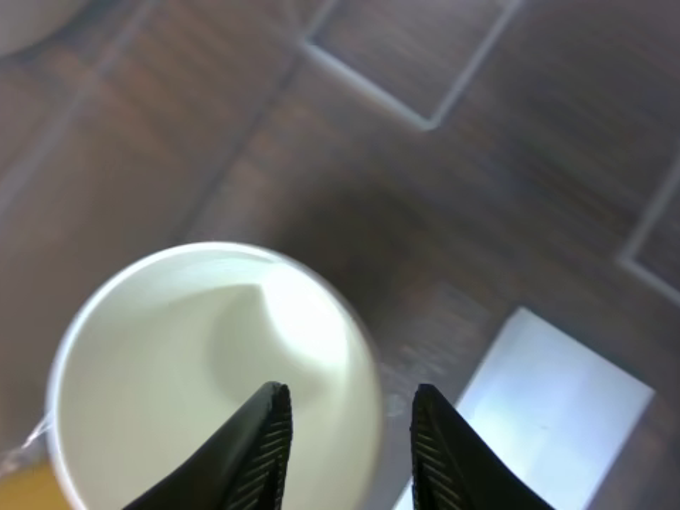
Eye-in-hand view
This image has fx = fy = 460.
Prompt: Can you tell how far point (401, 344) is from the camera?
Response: 0.20 meters.

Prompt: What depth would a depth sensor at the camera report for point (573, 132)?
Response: 0.21 meters.

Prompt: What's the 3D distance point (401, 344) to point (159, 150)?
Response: 0.14 meters.

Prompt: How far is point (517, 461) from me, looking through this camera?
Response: 0.20 meters.

